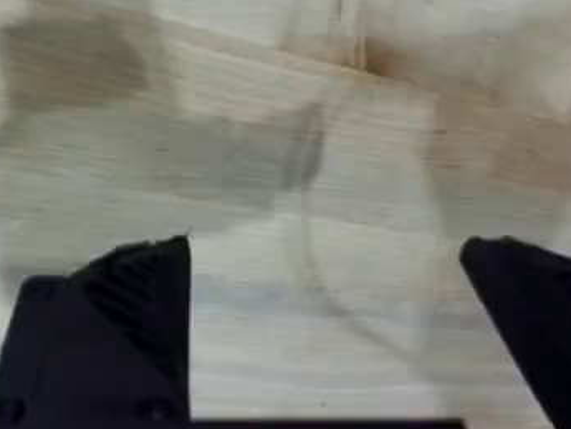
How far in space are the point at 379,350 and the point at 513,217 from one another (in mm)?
133

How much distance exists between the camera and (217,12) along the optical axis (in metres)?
0.315

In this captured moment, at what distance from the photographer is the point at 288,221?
1.233ft

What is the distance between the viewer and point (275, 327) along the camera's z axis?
1.307 ft

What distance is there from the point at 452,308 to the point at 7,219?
1.036 ft

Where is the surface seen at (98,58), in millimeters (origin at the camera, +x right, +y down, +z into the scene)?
(-95, -79, 295)

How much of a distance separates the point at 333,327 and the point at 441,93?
0.545ft

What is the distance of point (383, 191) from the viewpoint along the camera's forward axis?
39.9 cm

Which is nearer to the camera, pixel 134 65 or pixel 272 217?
pixel 134 65

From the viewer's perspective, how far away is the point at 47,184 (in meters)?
0.304

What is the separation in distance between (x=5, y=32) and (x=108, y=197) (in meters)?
0.099

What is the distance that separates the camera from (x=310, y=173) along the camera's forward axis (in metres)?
0.371

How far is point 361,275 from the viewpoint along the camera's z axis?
0.414 metres

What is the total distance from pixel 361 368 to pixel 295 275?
0.099 m

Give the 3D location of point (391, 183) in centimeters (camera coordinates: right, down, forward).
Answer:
(6.6, -2.0, 40.0)

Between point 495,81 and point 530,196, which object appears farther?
point 530,196

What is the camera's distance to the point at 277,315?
15.59 inches

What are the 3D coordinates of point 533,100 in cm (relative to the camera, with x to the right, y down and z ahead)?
(16.1, -7.5, 42.6)

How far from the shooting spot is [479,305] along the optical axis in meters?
0.470

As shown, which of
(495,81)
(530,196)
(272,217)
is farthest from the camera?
(530,196)

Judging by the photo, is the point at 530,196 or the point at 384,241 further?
the point at 530,196

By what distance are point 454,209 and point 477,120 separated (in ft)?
0.199

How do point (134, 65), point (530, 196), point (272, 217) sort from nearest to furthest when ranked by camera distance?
point (134, 65), point (272, 217), point (530, 196)
